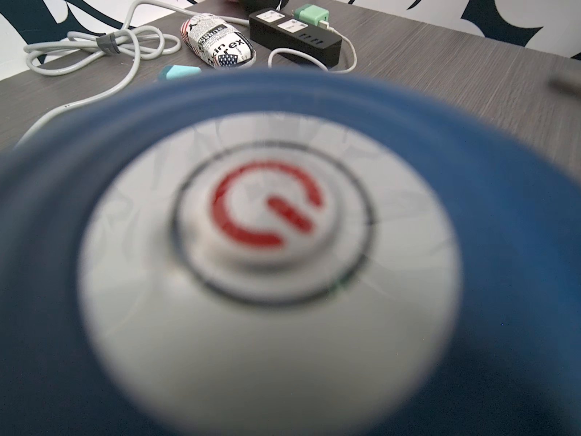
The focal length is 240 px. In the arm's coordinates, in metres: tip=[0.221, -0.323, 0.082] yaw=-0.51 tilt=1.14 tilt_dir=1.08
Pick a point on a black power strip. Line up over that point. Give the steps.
Black power strip: at (276, 31)
Going straight down, the gripper lands at: (265, 371)
Gap right in the picture ≈ 0.020 m
Gap up in the picture ≈ 0.401 m
Picture right, in the arm's axes = (cos(yaw), sin(yaw)) = (cos(-0.51), sin(-0.51)) = (0.873, -0.488)
Picture up, in the arm's axes = (-sin(yaw), cos(yaw)) = (0.488, 0.873)
Move = gap right × picture right + gap up × picture up = 0.020 × (0.873, -0.488) + 0.401 × (0.488, 0.873) = (0.213, 0.340) m
New position = tip + move = (0.221, -0.323) + (0.213, 0.340) = (0.434, 0.017) m
Length of the move = √(0.213² + 0.340²) = 0.401 m
Already lined up (within 0.02 m)? 0.401 ≥ 0.02, so no
